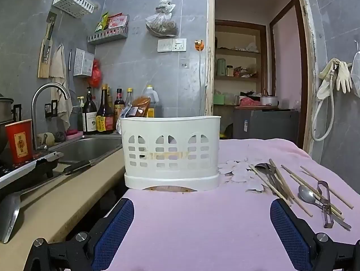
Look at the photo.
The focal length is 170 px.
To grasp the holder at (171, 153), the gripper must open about 11.6 centimetres.
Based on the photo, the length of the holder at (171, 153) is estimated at 17.4 centimetres.
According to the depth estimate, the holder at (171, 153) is 28.8 centimetres from the camera.
